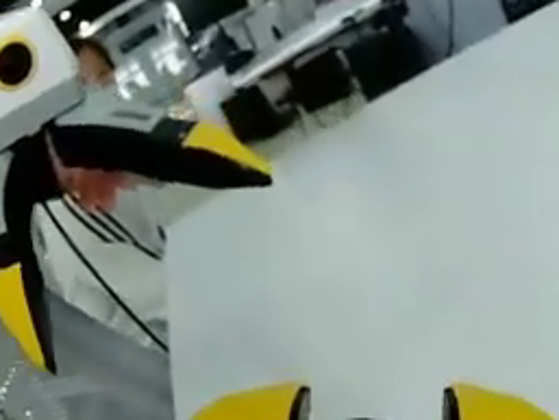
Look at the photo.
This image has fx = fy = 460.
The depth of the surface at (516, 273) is 8.5 inches.
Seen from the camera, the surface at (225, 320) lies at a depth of 12.8 inches.
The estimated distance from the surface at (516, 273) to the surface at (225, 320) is 7.9 inches.
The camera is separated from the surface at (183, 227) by 21.7 inches.
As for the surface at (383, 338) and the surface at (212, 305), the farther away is the surface at (212, 305).
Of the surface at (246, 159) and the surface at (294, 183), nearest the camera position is the surface at (246, 159).
